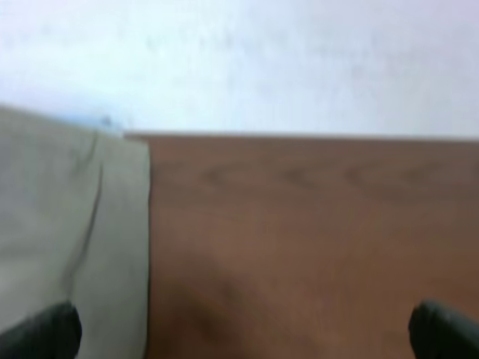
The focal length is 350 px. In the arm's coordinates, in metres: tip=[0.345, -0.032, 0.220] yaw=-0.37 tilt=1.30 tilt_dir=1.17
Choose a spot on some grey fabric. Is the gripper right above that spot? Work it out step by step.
Grey fabric: at (24, 187)
Going straight down, the gripper lands: below the image
Offset right in the image ≈ -0.211 m
Offset up in the image ≈ 0.225 m
Image right, in the arm's axes = (cos(yaw), sin(yaw)) = (cos(-0.37), sin(-0.37)) = (0.932, -0.362)
Image up, in the arm's axes = (-sin(yaw), cos(yaw)) = (0.362, 0.932)
Move = offset right × image right + offset up × image up = -0.211 × (0.932, -0.362) + 0.225 × (0.362, 0.932) = (-0.115, 0.286) m
Target = tip + move = (0.345, -0.032) + (-0.115, 0.286) = (0.230, 0.254) m
Distance to move = √((-0.115)² + 0.286²) = 0.308 m
Lined up (within 0.02 m)? 0.308 ≥ 0.02, so no
